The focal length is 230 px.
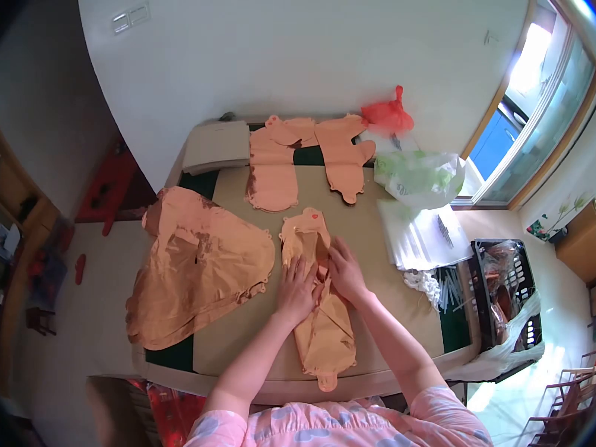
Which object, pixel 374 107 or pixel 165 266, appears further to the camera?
pixel 374 107

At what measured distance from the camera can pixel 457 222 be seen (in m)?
0.609

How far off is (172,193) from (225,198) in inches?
7.26

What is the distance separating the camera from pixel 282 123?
81.6cm

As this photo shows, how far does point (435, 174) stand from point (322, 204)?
389 millimetres

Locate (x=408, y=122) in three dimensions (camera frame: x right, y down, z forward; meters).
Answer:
(0.480, -0.439, 0.841)

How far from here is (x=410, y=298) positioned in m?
0.498

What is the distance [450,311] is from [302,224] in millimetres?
474

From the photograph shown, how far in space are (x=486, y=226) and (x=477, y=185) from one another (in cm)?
65.6

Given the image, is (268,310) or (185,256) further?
(185,256)

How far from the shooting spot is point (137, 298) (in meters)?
0.462

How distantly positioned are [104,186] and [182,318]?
6.121 ft

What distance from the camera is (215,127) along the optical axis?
69.5cm

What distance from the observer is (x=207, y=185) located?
2.136ft

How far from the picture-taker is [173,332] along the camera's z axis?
1.450ft

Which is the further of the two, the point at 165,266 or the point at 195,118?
the point at 195,118

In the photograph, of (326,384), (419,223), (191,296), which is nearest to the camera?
(326,384)

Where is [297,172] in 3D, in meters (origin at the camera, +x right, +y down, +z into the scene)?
(-0.002, -0.159, 0.700)

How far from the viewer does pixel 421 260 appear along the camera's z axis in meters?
0.536

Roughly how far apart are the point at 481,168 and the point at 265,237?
2469 millimetres

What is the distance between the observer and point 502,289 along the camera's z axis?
1.735 feet

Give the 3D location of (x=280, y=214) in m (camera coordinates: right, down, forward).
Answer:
(-0.047, -0.024, 0.606)

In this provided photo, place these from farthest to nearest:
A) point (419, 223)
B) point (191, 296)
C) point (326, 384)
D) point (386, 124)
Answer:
point (386, 124) > point (419, 223) > point (191, 296) > point (326, 384)
